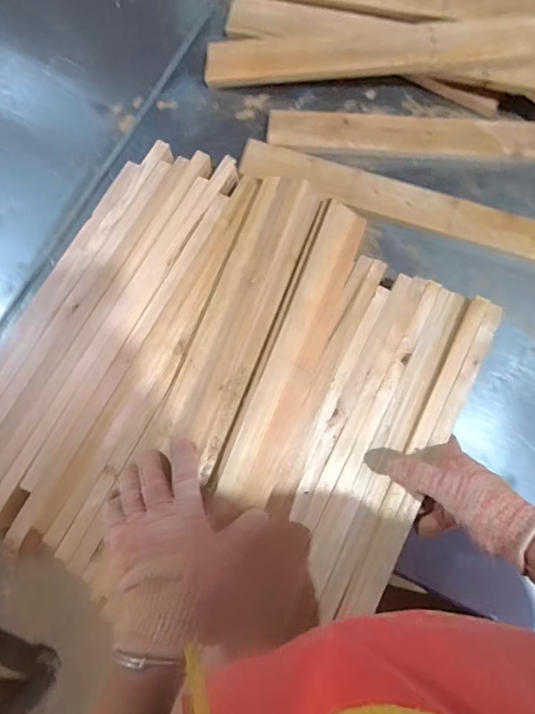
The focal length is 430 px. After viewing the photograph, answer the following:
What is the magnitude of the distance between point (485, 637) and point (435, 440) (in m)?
0.252

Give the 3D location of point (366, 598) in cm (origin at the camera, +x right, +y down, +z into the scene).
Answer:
(10.8, 26.1, 48.3)

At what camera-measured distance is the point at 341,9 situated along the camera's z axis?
2.088 feet

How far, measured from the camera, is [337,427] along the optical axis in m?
0.516

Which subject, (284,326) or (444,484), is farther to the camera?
(284,326)

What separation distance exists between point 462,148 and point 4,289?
713mm

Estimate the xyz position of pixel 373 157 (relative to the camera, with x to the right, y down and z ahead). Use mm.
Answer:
(160, -302, 636)

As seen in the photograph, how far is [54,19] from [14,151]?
0.258m

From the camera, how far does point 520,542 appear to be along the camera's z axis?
0.389 m

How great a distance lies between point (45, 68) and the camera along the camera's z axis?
2.271 feet

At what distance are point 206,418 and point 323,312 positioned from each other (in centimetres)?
18.7

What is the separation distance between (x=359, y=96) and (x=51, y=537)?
2.488 feet

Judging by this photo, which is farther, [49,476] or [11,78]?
[11,78]

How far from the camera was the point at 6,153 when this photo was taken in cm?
66.0

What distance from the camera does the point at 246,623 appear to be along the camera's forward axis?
18.19 inches

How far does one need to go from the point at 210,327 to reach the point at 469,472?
31.8 centimetres

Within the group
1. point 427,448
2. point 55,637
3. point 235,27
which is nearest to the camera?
point 427,448

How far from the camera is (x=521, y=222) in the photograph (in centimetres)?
61.9

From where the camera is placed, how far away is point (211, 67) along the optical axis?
66.6 cm

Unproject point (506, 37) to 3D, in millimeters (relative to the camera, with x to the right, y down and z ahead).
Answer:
(342, -458, 588)

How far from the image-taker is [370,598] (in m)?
0.483

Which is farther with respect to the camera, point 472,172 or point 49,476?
point 472,172

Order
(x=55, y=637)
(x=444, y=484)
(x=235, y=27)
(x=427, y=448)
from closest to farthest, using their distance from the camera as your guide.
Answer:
(x=444, y=484) → (x=427, y=448) → (x=235, y=27) → (x=55, y=637)
